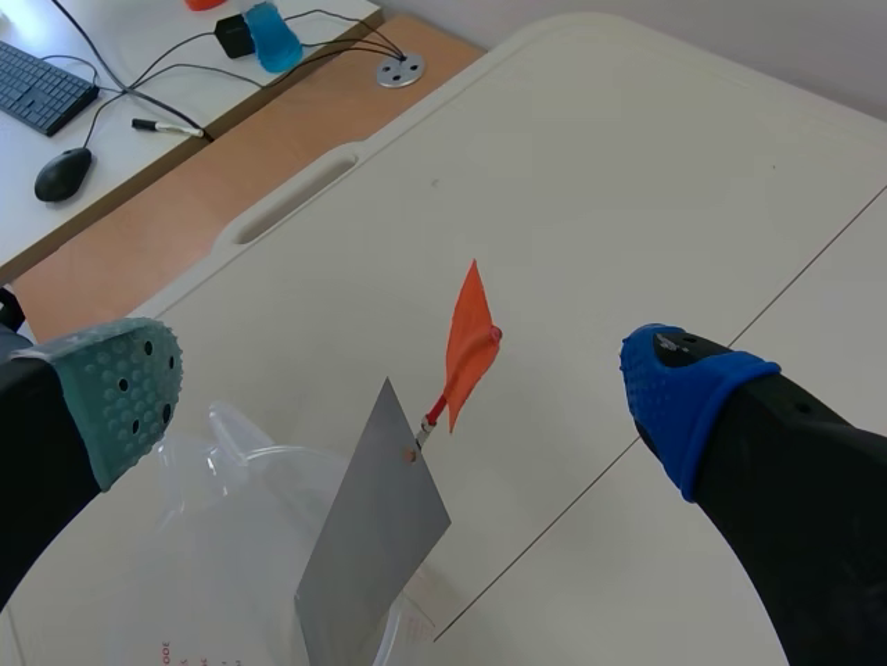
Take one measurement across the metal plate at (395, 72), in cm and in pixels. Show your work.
True size: about 7.2 cm
Edge pixels: (377, 76), (424, 65)
Size in the image = sqrt((424 - 377)^2 + (76 - 65)^2) = 48 px
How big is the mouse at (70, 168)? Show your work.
True size: about 10.1 cm
Edge pixels: (40, 199), (89, 150)
Size in the image = sqrt((89 - 40)^2 + (199 - 150)^2) = 69 px
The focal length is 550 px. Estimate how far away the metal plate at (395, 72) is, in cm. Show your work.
Depth = focal length * true size / size in the image = 550 * 7.2 / 48 = 82.5 cm
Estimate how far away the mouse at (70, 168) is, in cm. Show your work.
Depth = focal length * true size / size in the image = 550 * 10.1 / 69 = 80.5 cm
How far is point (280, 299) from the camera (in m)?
0.33
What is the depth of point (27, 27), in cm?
107.8
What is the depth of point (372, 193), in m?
0.36
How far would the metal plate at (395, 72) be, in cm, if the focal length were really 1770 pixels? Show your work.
Depth = focal length * true size / size in the image = 1770 * 7.2 / 48 = 265.5 cm
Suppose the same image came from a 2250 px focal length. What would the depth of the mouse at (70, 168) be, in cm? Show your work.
Depth = focal length * true size / size in the image = 2250 * 10.1 / 69 = 329.3 cm
